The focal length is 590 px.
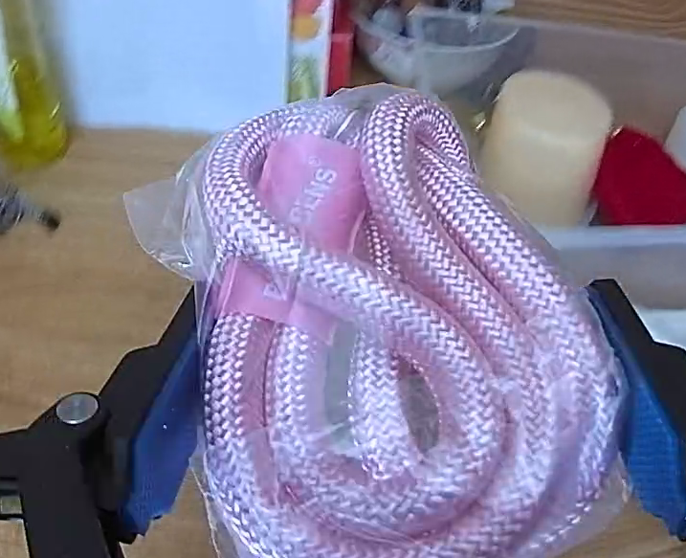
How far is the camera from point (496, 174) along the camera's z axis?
0.254m

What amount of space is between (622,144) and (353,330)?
254mm

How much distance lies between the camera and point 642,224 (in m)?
0.265

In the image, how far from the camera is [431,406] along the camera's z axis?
3.93 inches

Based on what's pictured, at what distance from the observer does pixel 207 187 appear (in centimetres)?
10.9

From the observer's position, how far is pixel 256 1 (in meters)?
0.261

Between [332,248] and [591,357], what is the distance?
4.9 cm

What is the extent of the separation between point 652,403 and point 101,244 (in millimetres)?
247

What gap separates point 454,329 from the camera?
9.9 cm

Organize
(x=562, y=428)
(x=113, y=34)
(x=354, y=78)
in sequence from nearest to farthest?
(x=562, y=428) → (x=113, y=34) → (x=354, y=78)

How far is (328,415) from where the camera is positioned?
0.319 feet

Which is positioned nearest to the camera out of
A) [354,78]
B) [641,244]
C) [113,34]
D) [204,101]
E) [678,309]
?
[641,244]

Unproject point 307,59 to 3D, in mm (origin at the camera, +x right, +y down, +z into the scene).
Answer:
(-20, -115, 296)

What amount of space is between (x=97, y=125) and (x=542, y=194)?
25.0cm

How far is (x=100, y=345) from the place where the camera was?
232 mm

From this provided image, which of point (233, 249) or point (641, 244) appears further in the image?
point (641, 244)

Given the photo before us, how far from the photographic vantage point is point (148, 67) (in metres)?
0.291

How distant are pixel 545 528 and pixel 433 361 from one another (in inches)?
1.45

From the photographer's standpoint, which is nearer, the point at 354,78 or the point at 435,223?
the point at 435,223

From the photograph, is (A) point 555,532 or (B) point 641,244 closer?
(A) point 555,532

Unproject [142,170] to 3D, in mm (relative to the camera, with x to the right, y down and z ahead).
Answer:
(-108, -53, 299)

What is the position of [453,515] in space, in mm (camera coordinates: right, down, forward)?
(17, 40, 91)

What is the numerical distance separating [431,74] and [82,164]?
201 millimetres
